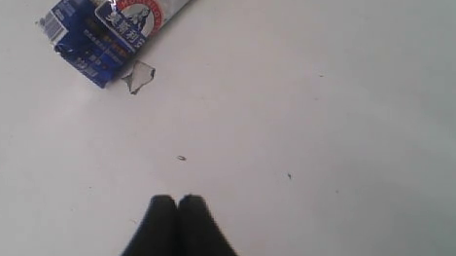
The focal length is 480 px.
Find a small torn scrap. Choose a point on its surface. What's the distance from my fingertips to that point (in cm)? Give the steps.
Where the fingertips would meet: pixel (177, 230), depth ≈ 12.0 cm
Small torn scrap: pixel (143, 75), depth ≈ 28.7 cm
Forward = object depth - fingertip depth = 28.7 - 12.0 = 16.7 cm
Right of the fingertips ≈ -1.8 cm
Down from the fingertips ≈ -4.8 cm
Total distance = √(forward² + right² + down²) = √(16.7² + (-1.8)² + (-4.8)²) = 17.5 cm
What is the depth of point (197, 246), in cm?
9.0
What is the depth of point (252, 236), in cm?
20.3
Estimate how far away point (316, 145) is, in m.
0.208
